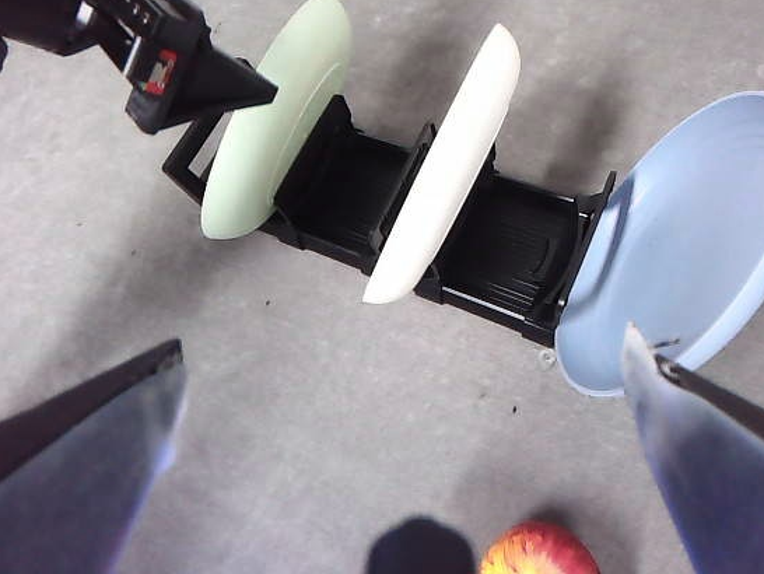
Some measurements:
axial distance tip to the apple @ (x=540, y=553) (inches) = 6
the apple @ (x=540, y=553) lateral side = right
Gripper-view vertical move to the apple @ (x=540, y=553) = down
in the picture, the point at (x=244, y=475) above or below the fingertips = below
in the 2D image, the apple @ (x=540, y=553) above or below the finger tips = below
